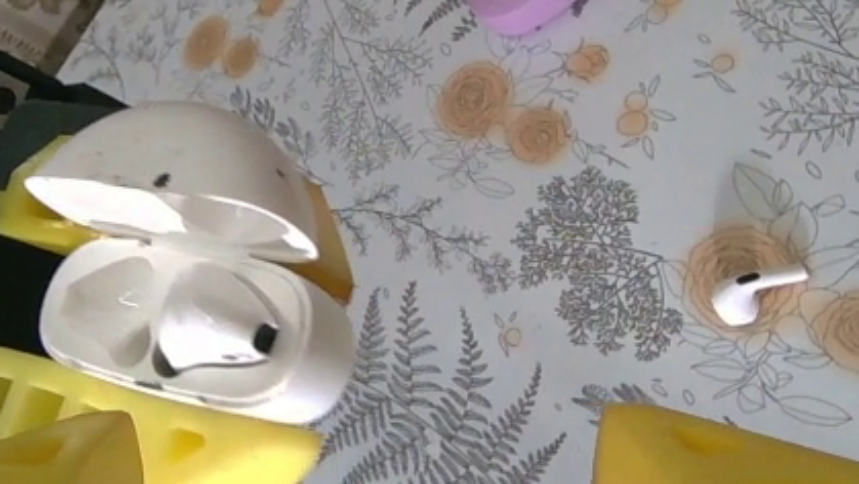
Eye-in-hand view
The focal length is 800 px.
**Question:** If the gripper needs to reach the white earbud located at (732, 296), does it go right or left from the camera's viewpoint?
**Answer:** right

**Question:** Suppose the white earbud located at (732, 296) and the case lid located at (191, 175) were shifted, keeping their distances from the camera, so it looked straight through both. Which would be in front, the white earbud located at (732, 296) or the case lid?
**Answer:** the case lid

**Question:** If this photo were rotated 90 degrees counterclockwise, would the white earbud located at (732, 296) end up below or above the case lid?
**Answer:** above

**Question:** If pixels are streamed from the bottom row upward, does the white earbud located at (732, 296) arrive before the case lid?
**Answer:** yes

**Question:** Pulled directly away from the camera, would the white earbud located at (732, 296) lead the way ahead of the case lid?
**Answer:** yes

